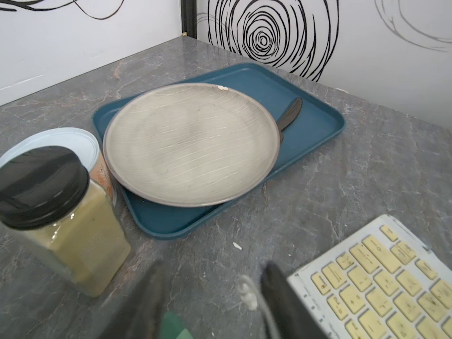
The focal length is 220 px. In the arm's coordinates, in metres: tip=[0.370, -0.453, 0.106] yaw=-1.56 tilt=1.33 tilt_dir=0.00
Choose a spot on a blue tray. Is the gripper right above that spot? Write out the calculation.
Blue tray: pixel (164, 221)
Going straight down, the gripper lands at: (206, 328)
Offset right in the image: about -0.042 m
Offset up in the image: about 0.072 m
Image right, in the arm's axes = (cos(yaw), sin(yaw)) = (cos(-1.56), sin(-1.56)) = (0.011, -1.000)
Image up, in the arm's axes = (-sin(yaw), cos(yaw)) = (1.000, 0.011)
Move = offset right * image right + offset up * image up = -0.042 * (0.011, -1.000) + 0.072 * (1.000, 0.011) = (0.072, 0.043) m
Target = tip + move = (0.370, -0.453) + (0.072, 0.043) = (0.442, -0.410) m
Distance to move = sqrt(0.072^2 + 0.043^2) = 0.084 m
Lined up (within 0.02 m)? 0.084 >= 0.02, so no
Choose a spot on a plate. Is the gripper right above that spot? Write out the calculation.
Plate: pixel (191, 141)
Going straight down, the gripper lands at: (206, 328)
Offset right in the image: about -0.025 m
Offset up in the image: about 0.170 m
Image right, in the arm's axes = (cos(yaw), sin(yaw)) = (cos(-1.56), sin(-1.56)) = (0.011, -1.000)
Image up, in the arm's axes = (-sin(yaw), cos(yaw)) = (1.000, 0.011)
Move = offset right * image right + offset up * image up = -0.025 * (0.011, -1.000) + 0.170 * (1.000, 0.011) = (0.170, 0.027) m
Target = tip + move = (0.370, -0.453) + (0.170, 0.027) = (0.540, -0.426) m
Distance to move = sqrt(0.170^2 + 0.027^2) = 0.172 m
Lined up (within 0.02 m)? 0.172 >= 0.02, so no
